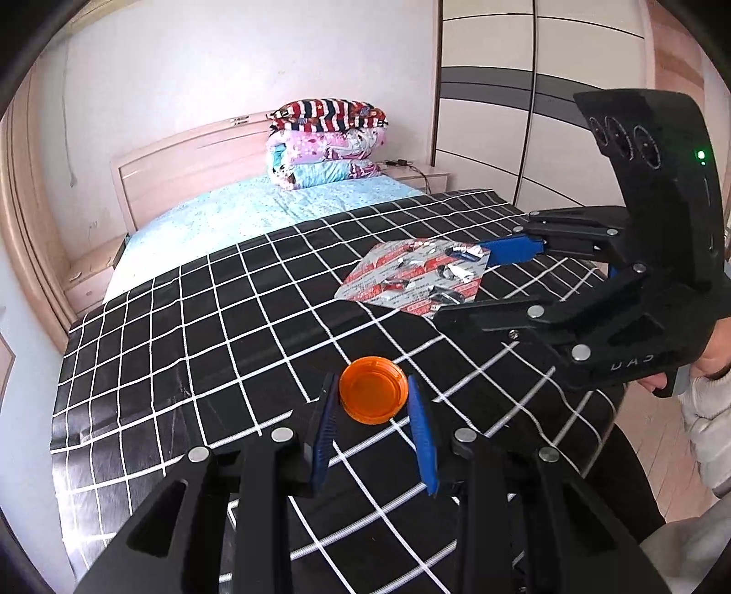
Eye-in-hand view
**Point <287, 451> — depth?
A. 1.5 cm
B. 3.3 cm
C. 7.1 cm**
C.

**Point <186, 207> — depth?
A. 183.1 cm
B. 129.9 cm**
B.

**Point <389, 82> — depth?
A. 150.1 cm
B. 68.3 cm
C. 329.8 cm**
A.

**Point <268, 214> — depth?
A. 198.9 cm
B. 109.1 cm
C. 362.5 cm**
B.

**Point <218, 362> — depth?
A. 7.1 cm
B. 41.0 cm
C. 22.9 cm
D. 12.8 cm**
C.

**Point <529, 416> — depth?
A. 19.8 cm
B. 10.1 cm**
A.

